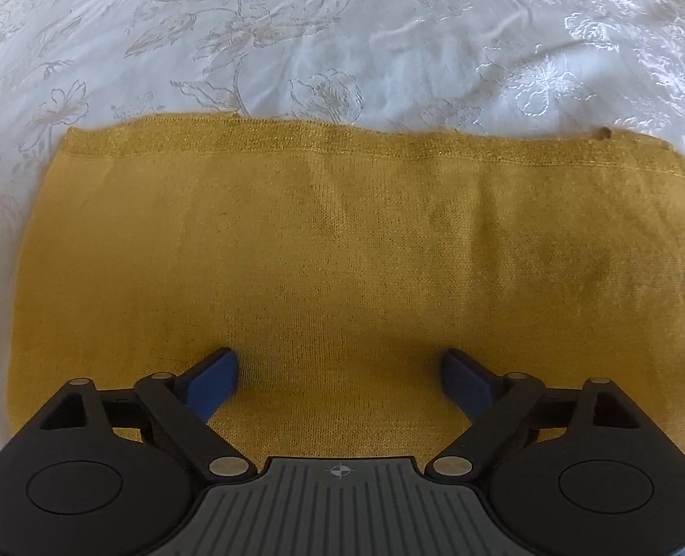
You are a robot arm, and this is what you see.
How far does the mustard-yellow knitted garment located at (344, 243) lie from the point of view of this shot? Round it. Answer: 0.14 m
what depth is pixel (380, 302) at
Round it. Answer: 0.13 m
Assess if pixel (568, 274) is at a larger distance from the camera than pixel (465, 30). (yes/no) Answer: No
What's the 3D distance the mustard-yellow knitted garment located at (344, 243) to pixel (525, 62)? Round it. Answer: 0.16 m
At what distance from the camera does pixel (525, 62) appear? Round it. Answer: 0.18 m
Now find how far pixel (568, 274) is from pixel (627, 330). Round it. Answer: 0.04 m
